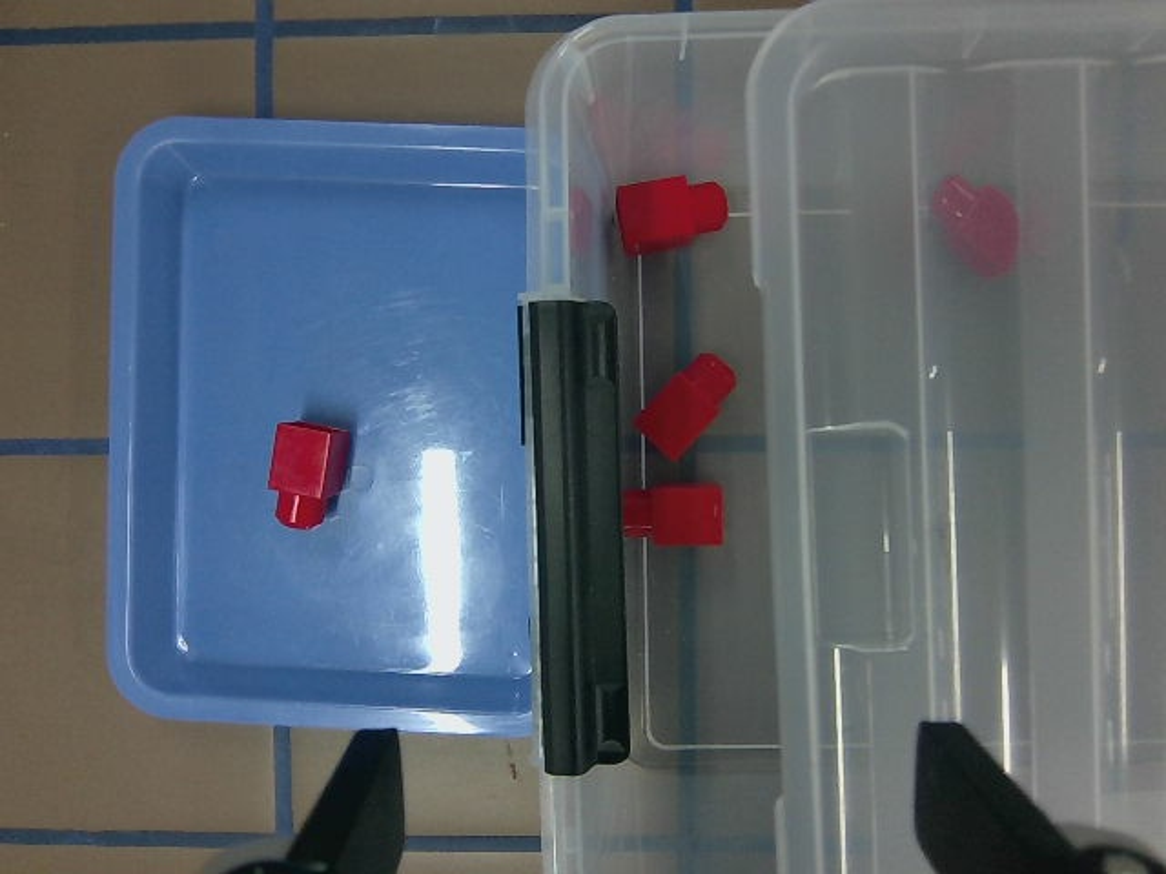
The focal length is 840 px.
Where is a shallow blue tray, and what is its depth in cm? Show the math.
Location: (317, 272)
Edge pixels: (318, 122), (318, 723)
Size in the image = 723 - 122 = 601 px
Real size ≈ 33.3 cm
Depth = focal length × real size / size in the image = 840 × 33.3 / 601 = 46.5 cm
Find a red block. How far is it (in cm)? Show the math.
Location: (310, 454)
Edge pixels: (299, 528), (315, 424)
Size in the image = √((315 - 299)² + (528 - 424)²) = 105 px
Real size ≈ 5.9 cm
Depth = focal length × real size / size in the image = 840 × 5.9 / 105 = 47.2 cm
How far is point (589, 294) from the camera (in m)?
0.338
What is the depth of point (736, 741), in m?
0.488
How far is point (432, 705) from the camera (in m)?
0.477
